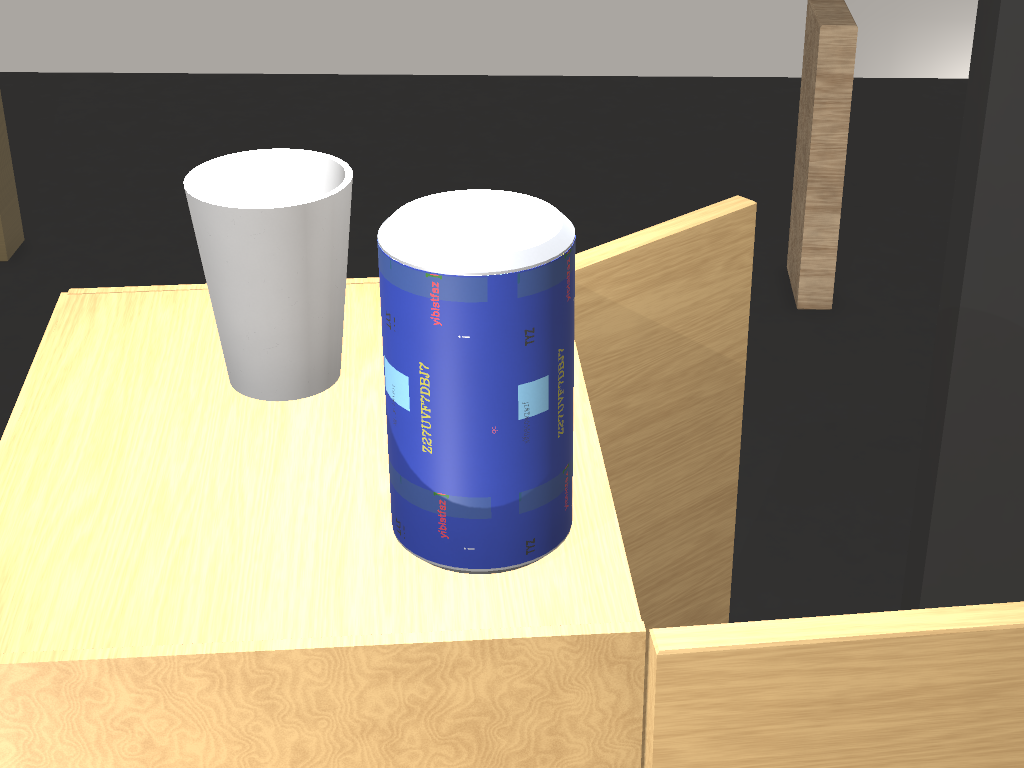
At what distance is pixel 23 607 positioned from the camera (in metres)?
0.56

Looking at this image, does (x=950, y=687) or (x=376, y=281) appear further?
(x=376, y=281)

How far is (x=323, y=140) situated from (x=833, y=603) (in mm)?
2531

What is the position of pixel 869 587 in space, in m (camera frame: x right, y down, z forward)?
(0.601, 0.342, 2.733)

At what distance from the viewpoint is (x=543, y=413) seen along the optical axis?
1.795ft

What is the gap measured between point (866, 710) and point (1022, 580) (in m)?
1.80

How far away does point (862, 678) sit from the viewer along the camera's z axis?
0.55 m

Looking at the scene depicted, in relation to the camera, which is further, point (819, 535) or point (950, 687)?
point (819, 535)

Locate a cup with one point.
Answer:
(275,265)

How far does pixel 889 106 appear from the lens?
16.226 feet

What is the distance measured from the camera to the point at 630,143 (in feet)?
15.33

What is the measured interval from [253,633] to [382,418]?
0.15m

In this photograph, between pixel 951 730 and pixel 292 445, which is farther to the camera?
pixel 292 445

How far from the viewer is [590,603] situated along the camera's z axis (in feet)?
1.83

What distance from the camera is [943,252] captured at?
13.015ft

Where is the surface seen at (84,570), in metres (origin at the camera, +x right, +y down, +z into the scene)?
(-0.152, 0.066, 0.577)

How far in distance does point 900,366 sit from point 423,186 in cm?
150.7

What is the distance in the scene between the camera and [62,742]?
21.49 inches
